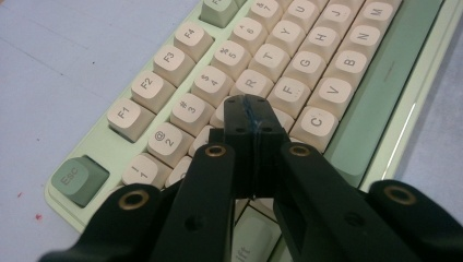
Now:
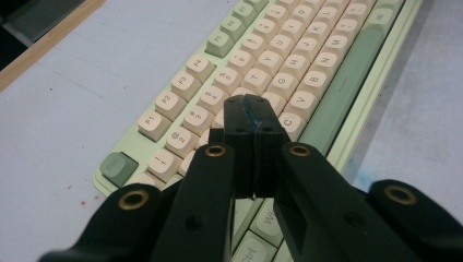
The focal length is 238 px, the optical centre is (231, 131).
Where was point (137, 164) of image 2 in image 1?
[107, 173]
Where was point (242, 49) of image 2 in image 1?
[251, 17]
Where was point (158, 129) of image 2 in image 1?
[136, 125]
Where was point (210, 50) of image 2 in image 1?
[206, 17]
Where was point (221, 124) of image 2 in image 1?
[221, 122]
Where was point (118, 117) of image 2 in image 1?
[85, 102]
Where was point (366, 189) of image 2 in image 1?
hidden
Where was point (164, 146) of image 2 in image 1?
[145, 150]
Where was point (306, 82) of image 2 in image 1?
[339, 66]
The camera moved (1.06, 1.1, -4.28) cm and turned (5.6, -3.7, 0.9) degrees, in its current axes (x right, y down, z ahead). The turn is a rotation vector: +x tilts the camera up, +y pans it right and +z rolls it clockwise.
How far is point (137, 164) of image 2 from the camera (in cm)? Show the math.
Match in image 1: (107, 173)
Lens distortion: small
Without the rotation = (107, 173) rotated by (-5.6, 3.7, -0.9) degrees = (124, 198)
Parallax in y = 198 − 164 = 34 px
Pixels from centre = 198 − 131 = 67 px
Depth = (focal length × move down − pixels from centre × move ahead) ÷ parallax = (238 × 1.1 − 67 × (-4.28)) ÷ 34 = (261.8 − (-286.76)) ÷ 34 = 548.56 ÷ 34 = 16.1 cm
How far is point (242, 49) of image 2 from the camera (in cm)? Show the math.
Match in image 1: (251, 17)
Lens distortion: small
Without the rotation = (251, 17) rotated by (-5.6, 3.7, -0.9) degrees = (264, 43)
Parallax in x = 264 − 242 = 22 px
Pixels from centre = 264 − 231 = 33 px
Depth = (focal length × move right − pixels from centre × move ahead) ÷ parallax = (238 × 1.06 − 33 × (-4.28)) ÷ 22 = (252.28 − (-141.24)) ÷ 22 = 393.52 ÷ 22 = 17.9 cm
